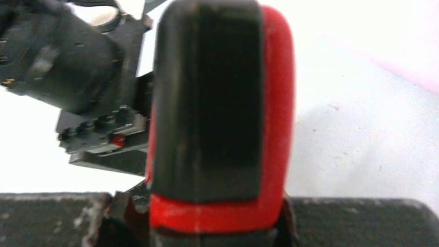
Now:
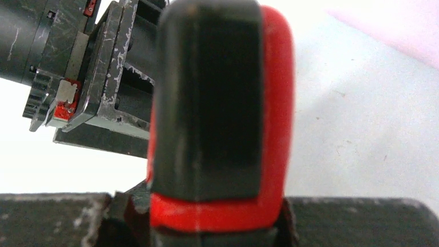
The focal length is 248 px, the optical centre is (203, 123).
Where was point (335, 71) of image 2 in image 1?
[327, 86]
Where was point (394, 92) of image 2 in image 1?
[383, 106]
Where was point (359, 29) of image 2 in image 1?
[347, 48]
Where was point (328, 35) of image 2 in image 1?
[320, 53]
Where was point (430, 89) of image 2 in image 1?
[415, 104]
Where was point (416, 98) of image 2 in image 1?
[403, 112]
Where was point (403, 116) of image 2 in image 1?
[393, 128]
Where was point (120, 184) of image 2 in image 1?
hidden
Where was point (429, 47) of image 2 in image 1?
[411, 65]
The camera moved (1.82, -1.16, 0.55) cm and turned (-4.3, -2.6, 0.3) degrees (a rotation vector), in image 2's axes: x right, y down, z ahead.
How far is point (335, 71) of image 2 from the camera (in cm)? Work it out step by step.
Same point in image 1: (327, 86)
Lens distortion: small
Corrected for the turn = (327, 86) rotated by (4.3, 2.6, -0.3) degrees = (343, 65)
Parallax in x = 343 - 335 = 8 px, too small to triangulate
Depth: about 43.5 cm
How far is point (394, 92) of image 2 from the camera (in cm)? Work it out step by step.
Same point in image 1: (383, 106)
Lens distortion: small
Corrected for the turn = (383, 106) rotated by (4.3, 2.6, -0.3) degrees = (402, 85)
Parallax in x = 402 - 394 = 8 px, too small to triangulate
Depth: about 41.3 cm
